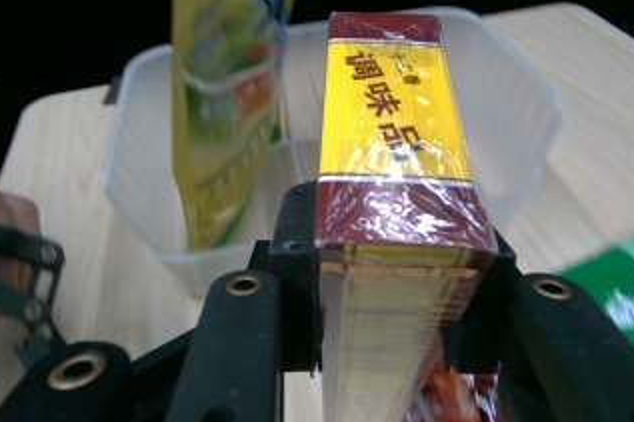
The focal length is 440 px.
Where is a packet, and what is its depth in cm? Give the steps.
Location: (405, 233)
Endpoints: (317, 218), (487, 218)
Apparent size = 487 - 317 = 170 px
Actual size: about 2.5 cm
Depth = focal length * actual size / apparent size = 440 * 2.5 / 170 = 6.5 cm
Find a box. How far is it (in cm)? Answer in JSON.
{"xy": [509, 101], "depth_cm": 27.4}
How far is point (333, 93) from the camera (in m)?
0.081
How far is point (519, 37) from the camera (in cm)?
45.8
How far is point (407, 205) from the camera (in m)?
0.065
